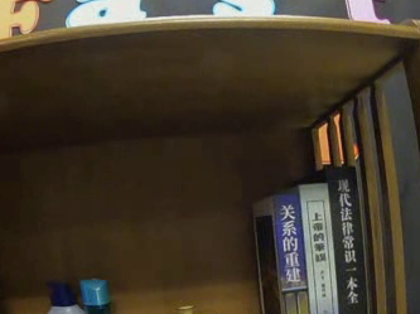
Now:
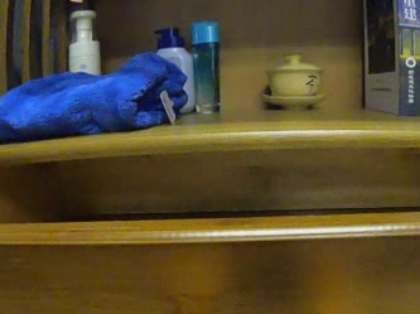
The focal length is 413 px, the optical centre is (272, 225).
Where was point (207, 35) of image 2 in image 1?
[96, 297]
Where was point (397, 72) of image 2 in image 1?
out of view
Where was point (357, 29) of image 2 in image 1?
[251, 263]
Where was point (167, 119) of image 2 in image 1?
out of view
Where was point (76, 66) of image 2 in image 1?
out of view
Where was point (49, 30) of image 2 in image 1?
out of view
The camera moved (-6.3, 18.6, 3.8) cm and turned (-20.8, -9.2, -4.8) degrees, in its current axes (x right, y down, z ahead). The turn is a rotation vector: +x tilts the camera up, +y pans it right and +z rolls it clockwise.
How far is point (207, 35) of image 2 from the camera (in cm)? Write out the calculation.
Match in image 1: (96, 297)
Lens distortion: too large to triangulate
Depth by eye ≈ 50.4 cm
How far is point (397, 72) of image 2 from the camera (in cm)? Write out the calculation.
Match in image 1: out of view, so can't triangulate
Depth by eye ≈ 45.1 cm
